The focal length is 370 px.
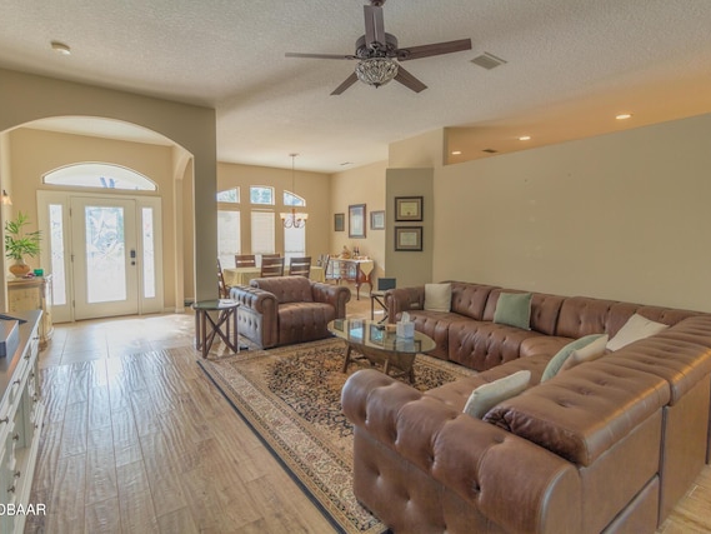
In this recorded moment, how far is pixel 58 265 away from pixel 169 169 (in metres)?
2.32

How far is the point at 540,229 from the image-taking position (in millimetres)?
4300

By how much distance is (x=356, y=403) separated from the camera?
5.83ft

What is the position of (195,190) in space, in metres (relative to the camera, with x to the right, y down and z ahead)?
(-1.96, -0.93, 4.46)

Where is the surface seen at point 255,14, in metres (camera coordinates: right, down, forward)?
(-0.69, -1.72, 2.50)

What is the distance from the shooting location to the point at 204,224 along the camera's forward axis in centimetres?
454

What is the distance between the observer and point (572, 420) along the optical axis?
1.23m

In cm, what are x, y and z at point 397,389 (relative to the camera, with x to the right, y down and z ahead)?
(19, 56, 170)

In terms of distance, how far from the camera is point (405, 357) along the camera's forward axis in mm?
3333

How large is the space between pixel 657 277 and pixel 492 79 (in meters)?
2.39

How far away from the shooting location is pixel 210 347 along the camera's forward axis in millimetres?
4403

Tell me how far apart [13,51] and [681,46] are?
5.43 m

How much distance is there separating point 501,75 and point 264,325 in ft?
11.9

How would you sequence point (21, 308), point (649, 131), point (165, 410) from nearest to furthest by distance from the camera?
point (165, 410) < point (649, 131) < point (21, 308)

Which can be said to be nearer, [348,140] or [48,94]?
[48,94]

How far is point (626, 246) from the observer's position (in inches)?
143

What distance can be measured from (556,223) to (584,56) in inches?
64.8

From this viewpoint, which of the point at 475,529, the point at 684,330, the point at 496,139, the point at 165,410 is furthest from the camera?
the point at 496,139

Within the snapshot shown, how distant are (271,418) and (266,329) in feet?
5.53

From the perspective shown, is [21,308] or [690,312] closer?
[690,312]

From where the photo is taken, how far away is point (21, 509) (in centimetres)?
168

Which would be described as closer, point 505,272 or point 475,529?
point 475,529

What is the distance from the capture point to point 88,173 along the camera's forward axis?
19.0ft
